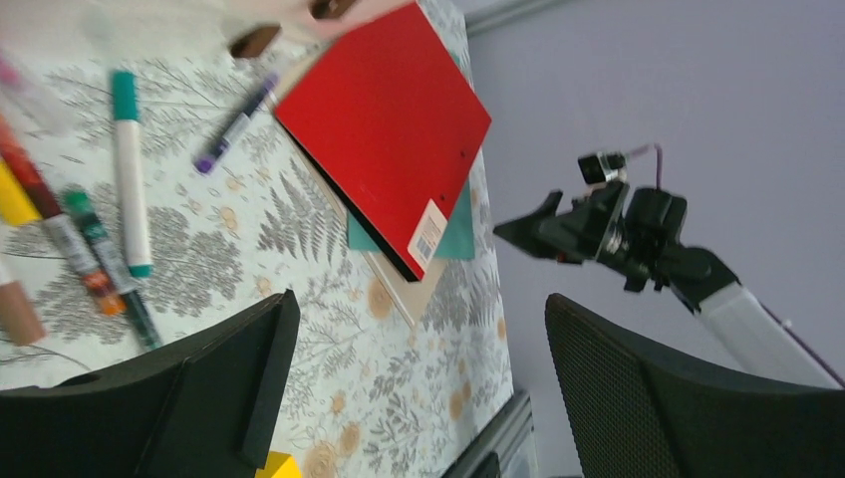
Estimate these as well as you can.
(1) To move the view from the yellow bottle at 13,216 over to the teal folder at 455,248, should the frame pan right or left?
(A) left (B) right
Solution: B
(2) To bring the blue marker at 206,161 horizontally closer to the yellow bottle at 13,216, is moving it leftward in the image the wrong way?
(A) yes (B) no
Solution: B
(3) To bring the teal folder at 455,248 horizontally closer to the blue marker at 206,161, is moving it leftward in the image the wrong way?
(A) no (B) yes
Solution: A
(4) Would the blue marker at 206,161 need a longer hook than the yellow bottle at 13,216 to pull it in to the camera?
(A) no (B) yes
Solution: B
